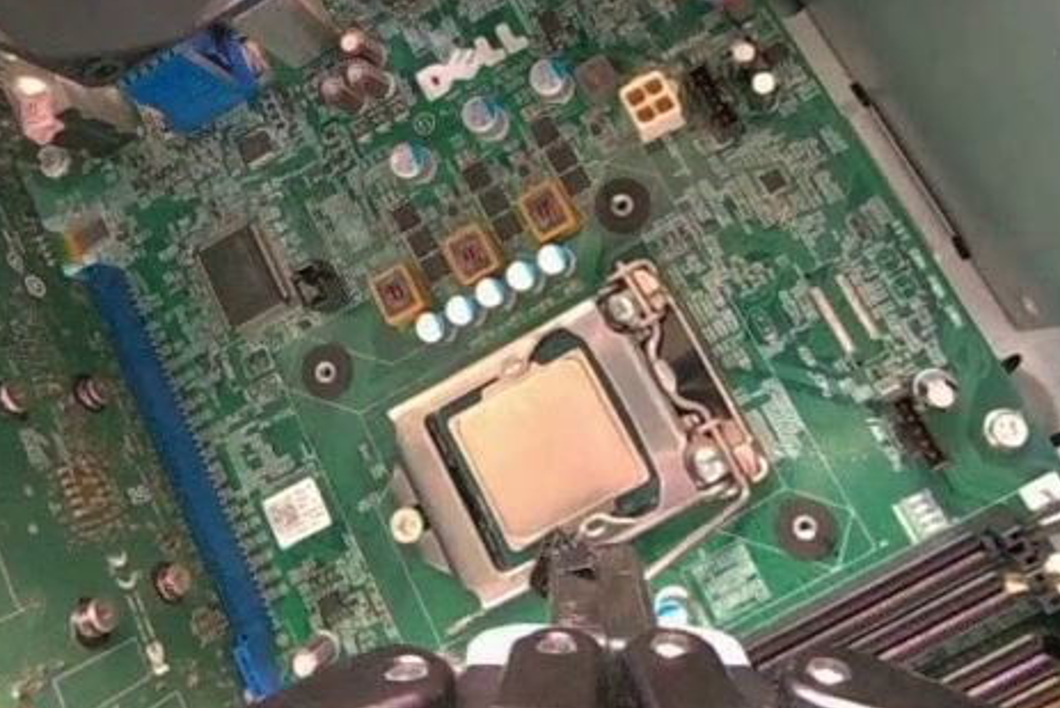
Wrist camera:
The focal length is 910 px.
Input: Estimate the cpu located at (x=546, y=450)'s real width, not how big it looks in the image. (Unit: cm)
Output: 3.3 cm
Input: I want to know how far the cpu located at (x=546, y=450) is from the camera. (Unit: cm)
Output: 19.0 cm
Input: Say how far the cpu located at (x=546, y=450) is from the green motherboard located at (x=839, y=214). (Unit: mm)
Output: 80 mm
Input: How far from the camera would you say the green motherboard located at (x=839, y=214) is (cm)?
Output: 19.4 cm
